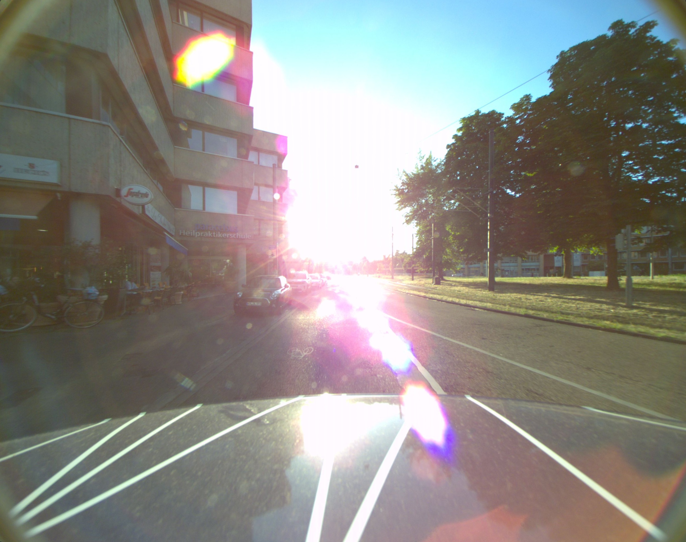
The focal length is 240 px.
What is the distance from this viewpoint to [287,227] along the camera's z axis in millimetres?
42486

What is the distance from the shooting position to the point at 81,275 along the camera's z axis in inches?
249

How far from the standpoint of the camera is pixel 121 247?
10830mm

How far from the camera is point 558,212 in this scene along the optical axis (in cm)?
1293

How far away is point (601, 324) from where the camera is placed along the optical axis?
24.5ft

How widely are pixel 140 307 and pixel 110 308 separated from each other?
0.94 meters

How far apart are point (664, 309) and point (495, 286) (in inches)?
446

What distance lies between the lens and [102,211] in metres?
7.83

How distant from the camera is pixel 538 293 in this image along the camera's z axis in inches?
567

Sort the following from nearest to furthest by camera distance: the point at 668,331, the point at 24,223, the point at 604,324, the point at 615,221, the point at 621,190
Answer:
the point at 24,223
the point at 668,331
the point at 604,324
the point at 621,190
the point at 615,221

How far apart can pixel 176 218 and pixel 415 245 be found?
28.1 metres

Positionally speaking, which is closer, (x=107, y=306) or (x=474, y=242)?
(x=107, y=306)

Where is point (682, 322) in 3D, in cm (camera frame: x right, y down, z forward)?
(1052, 152, 748)

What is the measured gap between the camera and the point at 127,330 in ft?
21.7

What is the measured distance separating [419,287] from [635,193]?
16085 mm

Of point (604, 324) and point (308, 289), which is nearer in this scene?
point (604, 324)

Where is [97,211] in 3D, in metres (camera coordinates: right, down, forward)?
(-7.59, -1.91, 7.42)

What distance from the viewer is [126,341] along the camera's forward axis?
568 cm

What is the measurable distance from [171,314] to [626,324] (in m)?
15.3

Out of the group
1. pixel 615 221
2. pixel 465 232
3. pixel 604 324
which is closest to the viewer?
pixel 604 324

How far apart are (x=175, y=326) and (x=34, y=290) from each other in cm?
310

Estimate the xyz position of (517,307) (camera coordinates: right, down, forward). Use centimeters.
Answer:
(790, 152, 1097)

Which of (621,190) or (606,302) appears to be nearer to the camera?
(606,302)
